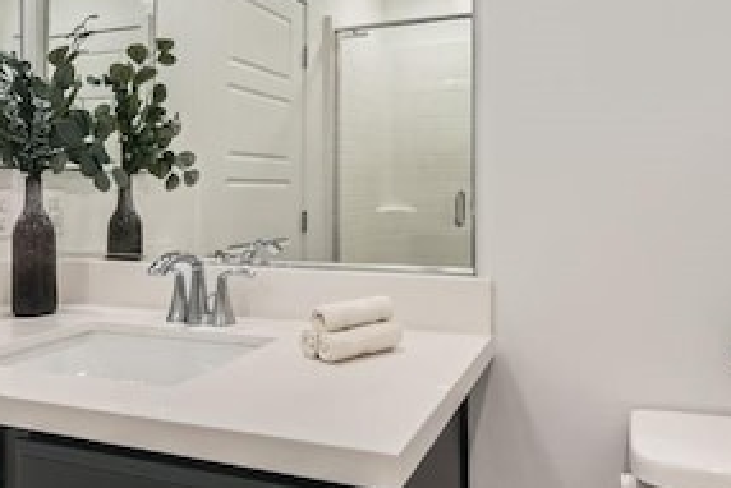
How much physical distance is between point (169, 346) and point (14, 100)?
588 millimetres

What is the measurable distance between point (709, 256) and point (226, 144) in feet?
3.09

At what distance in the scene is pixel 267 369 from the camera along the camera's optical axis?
1.05 m

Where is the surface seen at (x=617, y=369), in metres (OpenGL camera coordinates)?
(0.42, -0.20, -1.18)

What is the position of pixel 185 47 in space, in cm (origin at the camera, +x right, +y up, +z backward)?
(-40, 44, -147)

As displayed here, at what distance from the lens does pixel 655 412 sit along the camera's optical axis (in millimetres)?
1138

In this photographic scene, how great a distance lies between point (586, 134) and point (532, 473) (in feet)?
1.97

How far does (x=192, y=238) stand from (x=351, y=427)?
31.7 inches

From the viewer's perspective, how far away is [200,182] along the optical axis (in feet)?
4.82

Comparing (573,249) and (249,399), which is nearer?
(249,399)

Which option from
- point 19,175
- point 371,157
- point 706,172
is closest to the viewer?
point 706,172

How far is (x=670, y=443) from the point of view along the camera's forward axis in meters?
1.02

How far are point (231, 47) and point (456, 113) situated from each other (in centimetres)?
52

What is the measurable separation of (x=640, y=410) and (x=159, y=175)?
41.7 inches

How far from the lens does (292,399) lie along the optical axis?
901mm

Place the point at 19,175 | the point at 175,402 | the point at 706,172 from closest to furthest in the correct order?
the point at 175,402
the point at 706,172
the point at 19,175

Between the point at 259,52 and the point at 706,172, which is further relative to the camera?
the point at 259,52

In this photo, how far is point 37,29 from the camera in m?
1.57

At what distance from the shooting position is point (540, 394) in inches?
48.2

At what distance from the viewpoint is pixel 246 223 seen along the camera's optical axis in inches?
56.3

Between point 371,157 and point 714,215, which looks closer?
point 714,215

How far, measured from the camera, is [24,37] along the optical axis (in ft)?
5.12

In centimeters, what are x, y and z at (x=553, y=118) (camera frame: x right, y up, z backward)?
(33, 22, -118)
